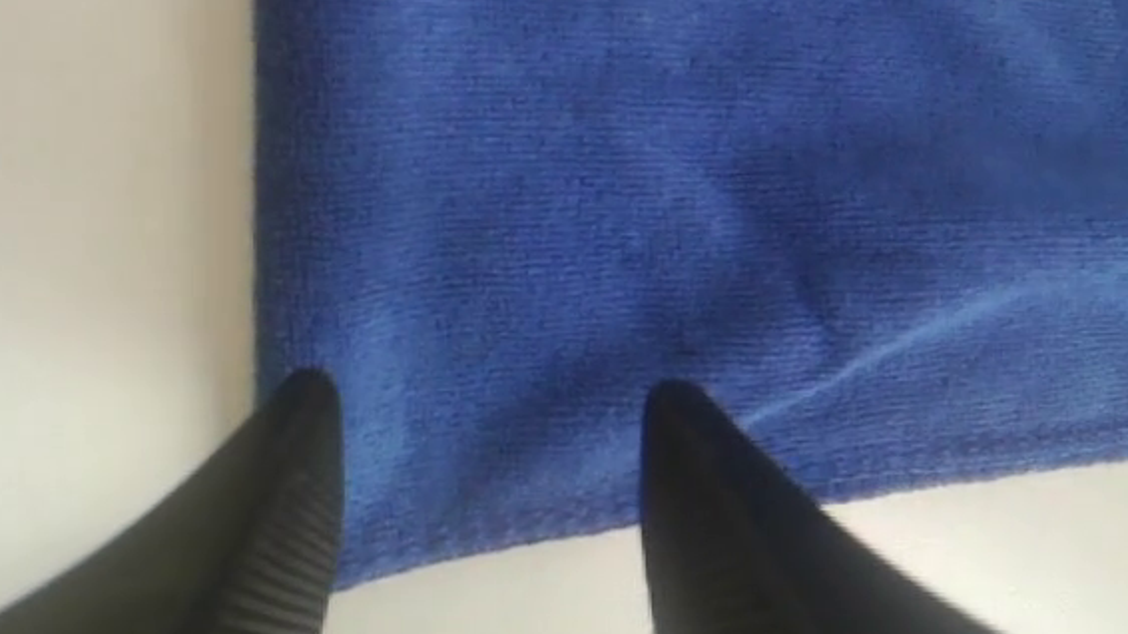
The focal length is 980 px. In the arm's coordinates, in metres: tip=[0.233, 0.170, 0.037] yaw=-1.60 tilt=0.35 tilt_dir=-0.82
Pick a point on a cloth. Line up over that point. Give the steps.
Cloth: at (656, 114)
Spot straight below the gripper: (446, 388)
Error right in the picture ≈ 0.032 m
Error up in the picture ≈ 0.041 m
Picture right, in the arm's axes = (cos(yaw), sin(yaw)) = (cos(-1.60), sin(-1.60)) = (-0.029, -1.000)
Picture up, in the arm's axes = (-sin(yaw), cos(yaw)) = (1.000, -0.029)
Move = error right × picture right + error up × picture up = 0.032 × (-0.029, -1.000) + 0.041 × (1.000, -0.029) = (0.040, -0.033) m
New position = tip + move = (0.233, 0.170) + (0.040, -0.033) = (0.273, 0.137) m
Length of the move = √(0.040² + (-0.033)²) = 0.052 m
Lined up before moving (within 0.02 m)? 0.052 ≥ 0.02, so no
